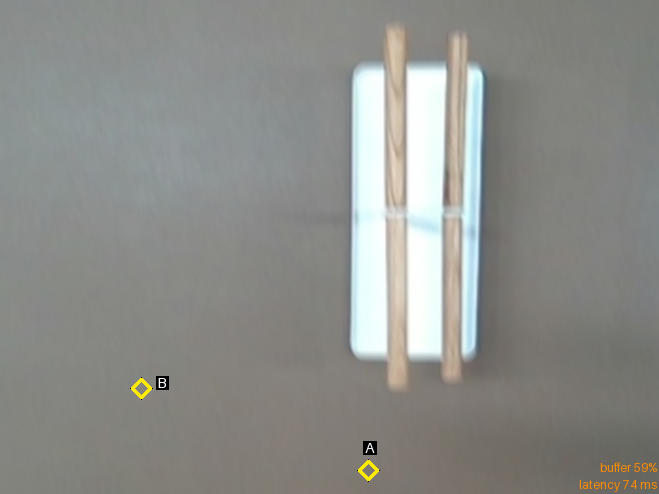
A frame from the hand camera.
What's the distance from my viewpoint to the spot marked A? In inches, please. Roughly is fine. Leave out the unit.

25

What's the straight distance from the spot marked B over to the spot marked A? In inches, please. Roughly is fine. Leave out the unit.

8

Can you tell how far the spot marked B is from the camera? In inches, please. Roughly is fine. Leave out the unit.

26

